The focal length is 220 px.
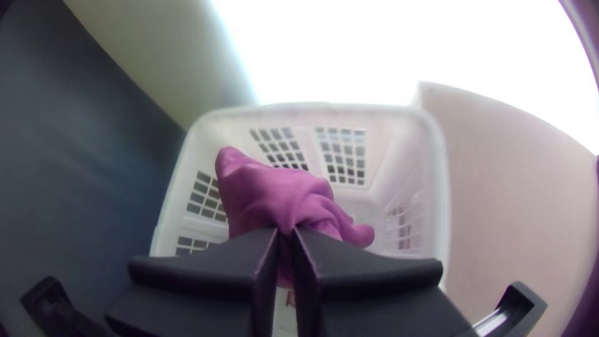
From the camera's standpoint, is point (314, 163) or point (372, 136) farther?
point (314, 163)

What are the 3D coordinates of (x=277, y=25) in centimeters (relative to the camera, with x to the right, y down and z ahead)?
(-1.6, -34.4, 42.1)

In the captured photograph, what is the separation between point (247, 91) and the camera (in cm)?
67.4

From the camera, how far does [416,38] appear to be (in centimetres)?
34.1

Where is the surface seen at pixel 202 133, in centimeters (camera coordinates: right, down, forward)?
(-15.6, -7.4, 38.5)

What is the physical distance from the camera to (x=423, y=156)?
0.23 meters

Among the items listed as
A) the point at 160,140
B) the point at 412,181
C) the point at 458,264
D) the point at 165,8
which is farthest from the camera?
the point at 160,140

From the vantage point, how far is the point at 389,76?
460 millimetres

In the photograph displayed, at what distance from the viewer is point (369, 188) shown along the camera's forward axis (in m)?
0.44

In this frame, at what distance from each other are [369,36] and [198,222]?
21.25 inches

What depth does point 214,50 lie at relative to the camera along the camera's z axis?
523 millimetres

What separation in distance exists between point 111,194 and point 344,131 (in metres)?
0.85

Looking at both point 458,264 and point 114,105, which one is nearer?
point 458,264

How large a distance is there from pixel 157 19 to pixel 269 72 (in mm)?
379

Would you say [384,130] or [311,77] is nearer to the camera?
[384,130]

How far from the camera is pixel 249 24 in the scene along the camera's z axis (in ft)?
1.40

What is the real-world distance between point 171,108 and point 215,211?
667mm

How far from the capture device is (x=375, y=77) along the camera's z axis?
0.48 metres

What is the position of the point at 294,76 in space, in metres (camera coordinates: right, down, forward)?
(0.030, -0.271, 0.564)

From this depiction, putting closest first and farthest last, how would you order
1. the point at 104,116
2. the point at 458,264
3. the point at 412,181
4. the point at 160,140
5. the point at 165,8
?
the point at 458,264 → the point at 412,181 → the point at 165,8 → the point at 104,116 → the point at 160,140

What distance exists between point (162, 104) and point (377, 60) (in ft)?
2.88

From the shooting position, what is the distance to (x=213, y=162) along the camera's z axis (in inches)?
16.60

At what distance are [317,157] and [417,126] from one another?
200 mm
